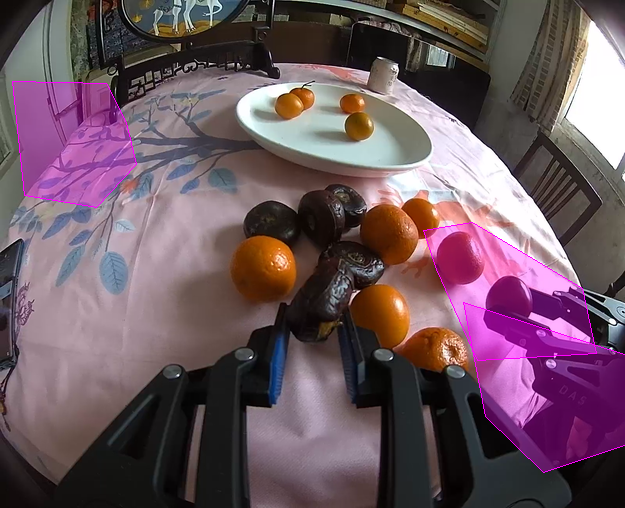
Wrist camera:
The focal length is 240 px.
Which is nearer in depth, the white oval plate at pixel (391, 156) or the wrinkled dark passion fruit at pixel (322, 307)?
The nearer to the camera, of the white oval plate at pixel (391, 156) and the wrinkled dark passion fruit at pixel (322, 307), is the wrinkled dark passion fruit.

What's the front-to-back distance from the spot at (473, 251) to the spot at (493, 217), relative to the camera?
The front-to-back separation from the spot at (473, 251) back to the spot at (493, 217) is 3.3in.

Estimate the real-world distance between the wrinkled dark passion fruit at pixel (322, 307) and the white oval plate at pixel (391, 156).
The vector from the wrinkled dark passion fruit at pixel (322, 307) to the white oval plate at pixel (391, 156) has a length of 9.4in.

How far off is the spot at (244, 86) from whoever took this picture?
From where the picture was taken, the spot at (244, 86) is about 14.8in away.

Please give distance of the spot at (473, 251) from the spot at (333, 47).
Measured point to point, the spot at (473, 251) and the spot at (333, 47) are 48.8in apart.

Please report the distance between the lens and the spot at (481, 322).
Relative to the camera, the spot at (481, 322) sits at a depth of 6.2in.

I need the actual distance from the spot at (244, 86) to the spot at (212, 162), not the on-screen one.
The distance of the spot at (244, 86) from the spot at (212, 162) is about 10.6in.

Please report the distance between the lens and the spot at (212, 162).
The camera sees the spot at (212, 162) at a depth of 8.8in.

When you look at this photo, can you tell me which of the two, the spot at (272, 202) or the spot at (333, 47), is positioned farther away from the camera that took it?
Of the spot at (272, 202) and the spot at (333, 47), the one sitting further away is the spot at (333, 47).

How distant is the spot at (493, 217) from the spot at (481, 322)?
A string stretched from the spot at (481, 322) to the spot at (493, 217) would measure 6.1in.

